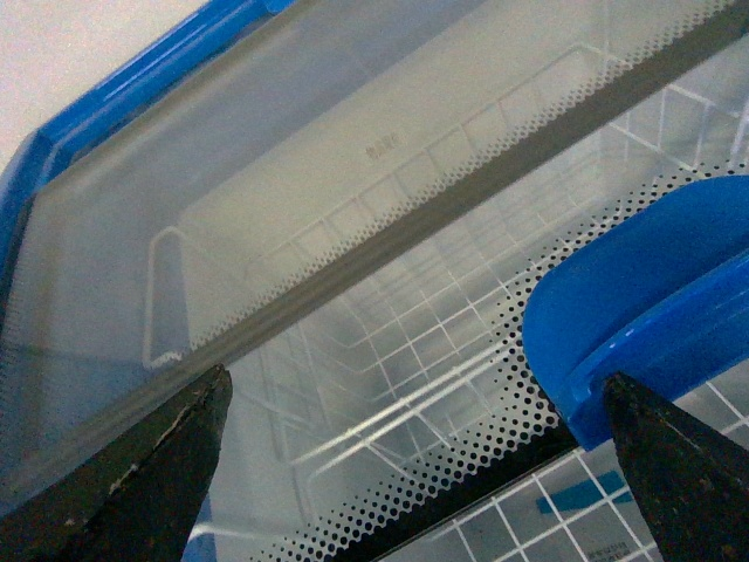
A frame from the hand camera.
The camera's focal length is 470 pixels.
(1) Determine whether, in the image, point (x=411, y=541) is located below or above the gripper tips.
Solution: Below
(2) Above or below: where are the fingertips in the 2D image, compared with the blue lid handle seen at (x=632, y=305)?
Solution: Below
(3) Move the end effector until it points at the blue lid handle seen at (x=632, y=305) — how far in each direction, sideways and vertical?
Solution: Right 1.9 inches / up 0.6 inches
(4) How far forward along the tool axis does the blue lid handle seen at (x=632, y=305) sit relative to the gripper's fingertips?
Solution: 0.3 inches
